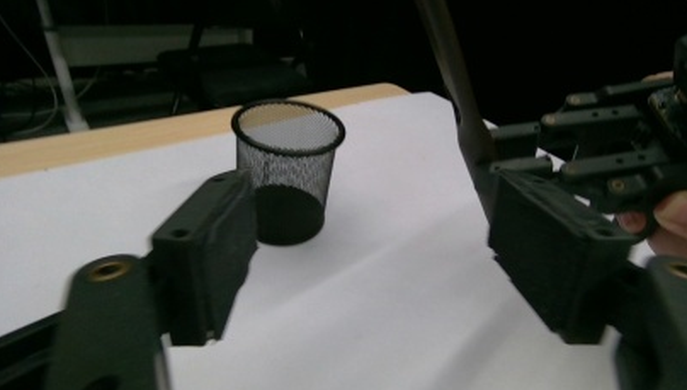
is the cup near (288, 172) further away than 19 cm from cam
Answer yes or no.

yes

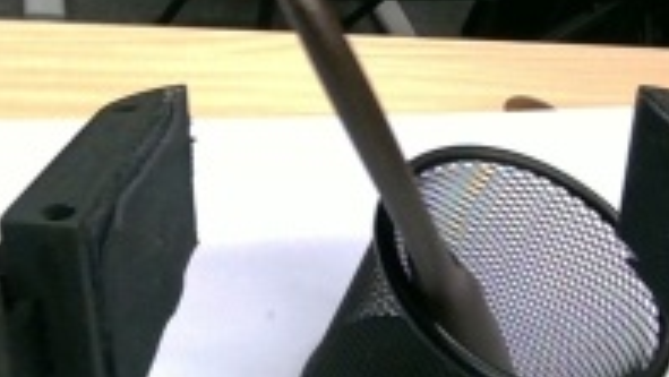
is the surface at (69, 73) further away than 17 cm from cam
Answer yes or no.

yes

